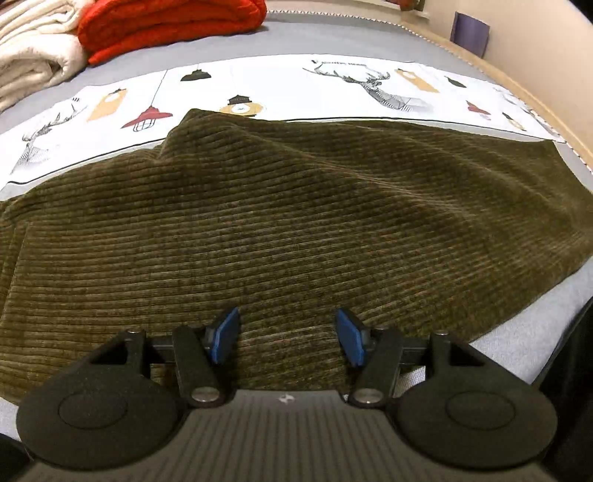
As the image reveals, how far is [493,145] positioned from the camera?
30.9 centimetres

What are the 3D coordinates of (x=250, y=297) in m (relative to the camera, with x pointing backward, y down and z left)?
(-0.166, 0.030, 0.023)

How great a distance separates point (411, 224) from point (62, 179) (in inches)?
11.96

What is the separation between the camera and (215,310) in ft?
0.525

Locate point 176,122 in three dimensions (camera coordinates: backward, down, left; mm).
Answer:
(-308, -159, 142)

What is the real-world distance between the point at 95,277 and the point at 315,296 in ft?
0.508

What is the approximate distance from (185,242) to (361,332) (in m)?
0.133

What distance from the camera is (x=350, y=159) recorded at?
23.3 centimetres

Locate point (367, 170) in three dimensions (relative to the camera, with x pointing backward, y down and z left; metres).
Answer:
(-0.232, -0.069, -0.071)

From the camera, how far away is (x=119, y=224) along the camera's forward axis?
7.39 inches

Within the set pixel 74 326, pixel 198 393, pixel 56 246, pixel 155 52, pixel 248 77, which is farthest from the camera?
pixel 155 52

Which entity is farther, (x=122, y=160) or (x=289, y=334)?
(x=122, y=160)

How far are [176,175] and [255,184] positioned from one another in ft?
0.207

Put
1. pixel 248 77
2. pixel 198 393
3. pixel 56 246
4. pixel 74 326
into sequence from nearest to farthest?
1. pixel 198 393
2. pixel 74 326
3. pixel 56 246
4. pixel 248 77

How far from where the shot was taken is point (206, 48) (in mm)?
541

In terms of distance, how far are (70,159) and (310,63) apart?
46.0cm

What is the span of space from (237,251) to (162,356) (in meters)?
0.101

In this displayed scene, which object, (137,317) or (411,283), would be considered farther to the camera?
(411,283)

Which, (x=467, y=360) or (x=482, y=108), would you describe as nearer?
(x=467, y=360)

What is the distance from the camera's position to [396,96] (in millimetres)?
388

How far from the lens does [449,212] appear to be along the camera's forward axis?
0.211 m

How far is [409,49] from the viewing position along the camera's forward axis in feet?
2.192

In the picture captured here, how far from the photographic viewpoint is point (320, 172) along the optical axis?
21.3 cm
